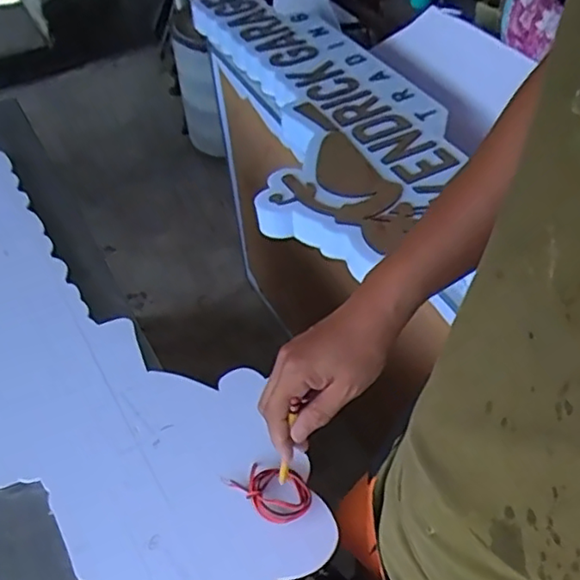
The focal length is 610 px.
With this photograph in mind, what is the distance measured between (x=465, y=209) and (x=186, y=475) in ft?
1.547

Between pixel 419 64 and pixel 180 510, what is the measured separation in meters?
1.309

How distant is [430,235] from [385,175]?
0.665m

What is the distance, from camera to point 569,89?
288mm

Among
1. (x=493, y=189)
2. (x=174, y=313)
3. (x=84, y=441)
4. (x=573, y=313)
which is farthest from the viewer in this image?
(x=174, y=313)

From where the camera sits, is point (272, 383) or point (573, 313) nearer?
point (573, 313)

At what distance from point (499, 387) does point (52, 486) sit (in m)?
0.619

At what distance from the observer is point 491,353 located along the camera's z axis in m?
0.358

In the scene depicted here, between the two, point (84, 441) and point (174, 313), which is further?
point (174, 313)

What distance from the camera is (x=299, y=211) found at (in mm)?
1072

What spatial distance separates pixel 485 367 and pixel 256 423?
478 millimetres

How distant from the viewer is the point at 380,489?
25.55 inches

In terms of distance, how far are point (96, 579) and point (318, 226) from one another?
64.9 cm

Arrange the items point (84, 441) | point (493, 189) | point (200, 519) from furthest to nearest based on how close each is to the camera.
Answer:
point (84, 441) → point (200, 519) → point (493, 189)

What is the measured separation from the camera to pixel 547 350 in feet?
0.977

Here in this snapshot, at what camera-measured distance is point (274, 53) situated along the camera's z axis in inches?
59.92

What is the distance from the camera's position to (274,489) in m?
0.722

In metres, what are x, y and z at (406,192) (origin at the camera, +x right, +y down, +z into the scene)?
(0.195, -0.149, 1.089)

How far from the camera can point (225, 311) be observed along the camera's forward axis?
2127 millimetres

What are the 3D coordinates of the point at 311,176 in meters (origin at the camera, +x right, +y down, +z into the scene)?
(0.038, -0.185, 1.160)

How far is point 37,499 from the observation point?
73.9cm

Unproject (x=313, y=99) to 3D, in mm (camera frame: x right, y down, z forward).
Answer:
(46, -361, 1350)
